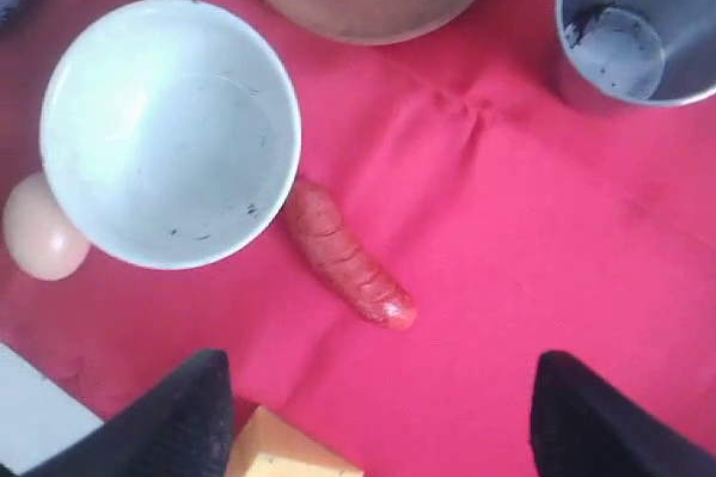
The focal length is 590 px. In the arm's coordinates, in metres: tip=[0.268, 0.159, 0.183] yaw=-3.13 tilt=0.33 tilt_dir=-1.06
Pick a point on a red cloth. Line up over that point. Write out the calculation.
Red cloth: at (540, 225)
Spot straight below the gripper: (435, 266)
Offset right in the image ≈ 0.054 m
Offset up in the image ≈ 0.023 m
Image right, in the arm's axes = (cos(yaw), sin(yaw)) = (cos(-3.13), sin(-3.13)) = (-1.000, -0.012)
Image up, in the arm's axes = (-sin(yaw), cos(yaw)) = (0.012, -1.000)
Move = offset right · image right + offset up · image up = 0.054 · (-1.000, -0.012) + 0.023 · (0.012, -1.000) = (-0.054, -0.024) m
Goal = tip + move = (0.268, 0.159) + (-0.054, -0.024) = (0.214, 0.135) m
Distance to move = √((-0.054)² + (-0.024)²) = 0.059 m
Lined up before moving (within 0.02 m)? 0.059 ≥ 0.02, so no
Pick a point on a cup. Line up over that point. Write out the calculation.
Cup: at (171, 121)
Spot straight below the gripper: (435, 266)
Offset right in the image ≈ -0.146 m
Offset up in the image ≈ 0.075 m
Image right, in the arm's axes = (cos(yaw), sin(yaw)) = (cos(-3.13), sin(-3.13)) = (-1.000, -0.012)
Image up, in the arm's axes = (-sin(yaw), cos(yaw)) = (0.012, -1.000)
Move = offset right · image right + offset up · image up = -0.146 · (-1.000, -0.012) + 0.075 · (0.012, -1.000) = (0.147, -0.073) m
Goal = tip + move = (0.268, 0.159) + (0.147, -0.073) = (0.415, 0.086) m
Distance to move = √(0.147² + (-0.073)²) = 0.164 m
Lined up before moving (within 0.02 m)? 0.164 ≥ 0.02, so no
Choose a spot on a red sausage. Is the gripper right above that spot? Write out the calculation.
Red sausage: at (319, 233)
Spot straight below the gripper: (435, 266)
Offset right in the image ≈ -0.058 m
Offset up in the image ≈ 0.018 m
Image right, in the arm's axes = (cos(yaw), sin(yaw)) = (cos(-3.13), sin(-3.13)) = (-1.000, -0.012)
Image up, in the arm's axes = (-sin(yaw), cos(yaw)) = (0.012, -1.000)
Move = offset right · image right + offset up · image up = -0.058 · (-1.000, -0.012) + 0.018 · (0.012, -1.000) = (0.058, -0.017) m
Goal = tip + move = (0.268, 0.159) + (0.058, -0.017) = (0.326, 0.142) m
Distance to move = √(0.058² + (-0.017)²) = 0.060 m
Lined up (within 0.02 m)? 0.060 ≥ 0.02, so no
